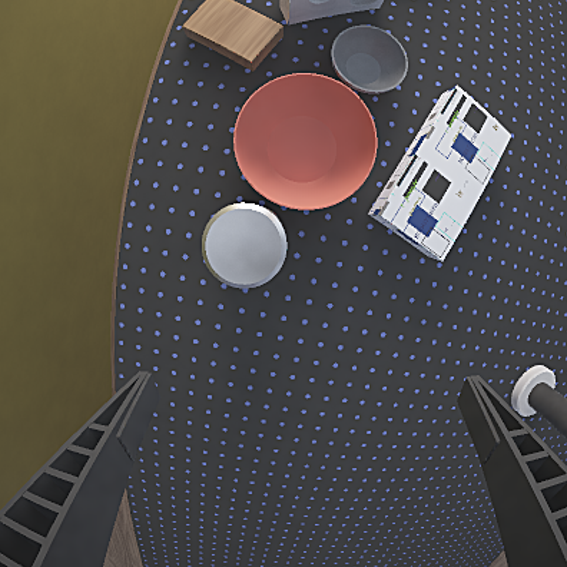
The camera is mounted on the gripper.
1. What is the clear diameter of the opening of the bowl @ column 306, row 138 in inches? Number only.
5.3
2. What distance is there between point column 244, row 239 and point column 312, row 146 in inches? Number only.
6.5
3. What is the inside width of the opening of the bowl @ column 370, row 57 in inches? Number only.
3.2
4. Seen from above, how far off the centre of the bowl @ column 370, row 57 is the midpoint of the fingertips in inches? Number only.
9.8
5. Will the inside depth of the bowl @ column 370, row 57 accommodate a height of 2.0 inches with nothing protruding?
No
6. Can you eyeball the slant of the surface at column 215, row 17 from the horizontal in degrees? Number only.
0
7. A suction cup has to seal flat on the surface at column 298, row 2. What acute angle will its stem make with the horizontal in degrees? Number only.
0
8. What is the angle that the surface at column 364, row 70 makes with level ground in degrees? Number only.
0
